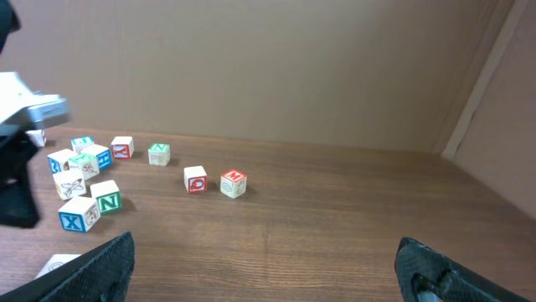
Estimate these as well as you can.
For the fingertips to be even with the pale cube at (79, 212), the arm must advance 0.185 meters.
The TCP must translate sideways to align with the pale cube at (79, 212), by 0.221 meters to the left.
